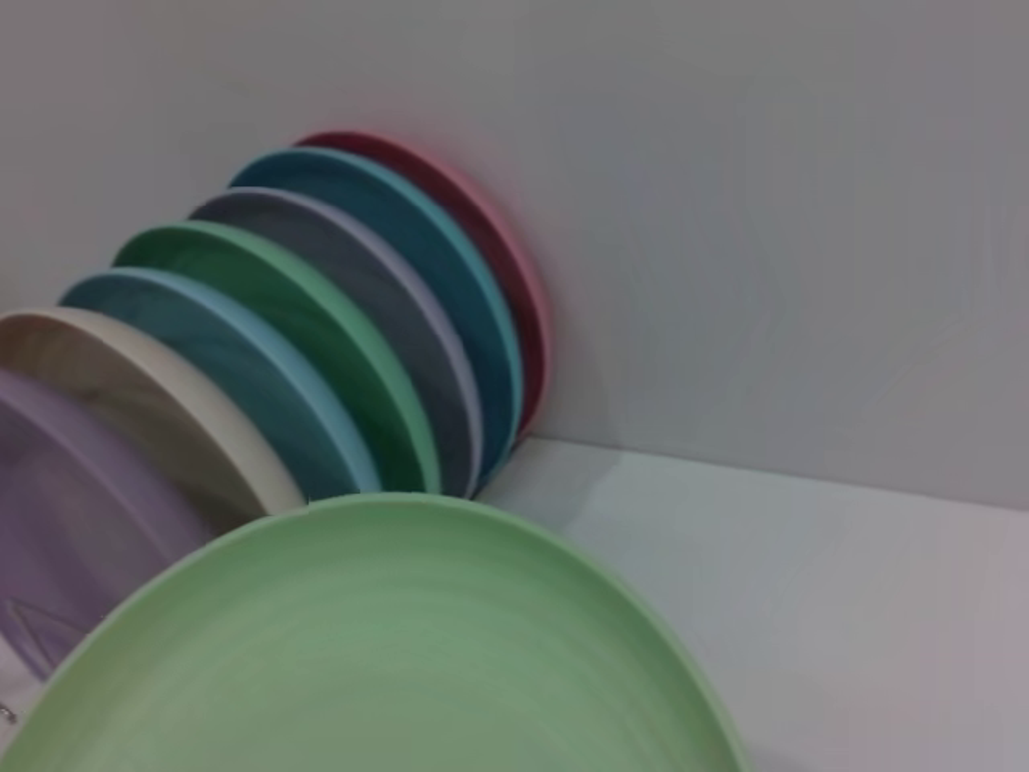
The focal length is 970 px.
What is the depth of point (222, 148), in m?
0.532
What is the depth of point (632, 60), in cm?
40.0
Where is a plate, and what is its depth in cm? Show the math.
Position in the image: (251, 362)
Opposite edges: (109, 270), (378, 482)
Size in the image = sqrt((378 - 109)^2 + (482 - 270)^2) = 342 px
Physical size ≈ 13.7 cm
Depth = focal length * physical size / size in the image = 970 * 13.7 / 342 = 38.9 cm
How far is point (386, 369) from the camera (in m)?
0.389
